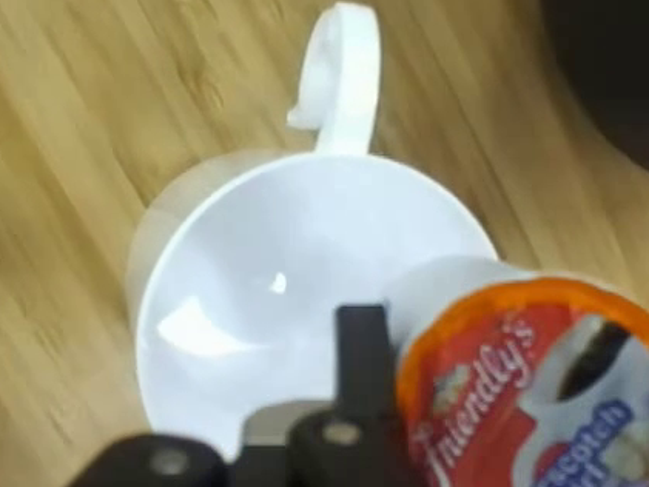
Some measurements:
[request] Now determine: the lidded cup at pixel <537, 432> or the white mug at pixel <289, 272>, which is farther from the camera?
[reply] Farther: the white mug
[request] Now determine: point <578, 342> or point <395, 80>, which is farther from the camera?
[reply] Farther: point <395, 80>
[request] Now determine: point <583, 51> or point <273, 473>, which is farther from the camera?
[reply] Farther: point <583, 51>
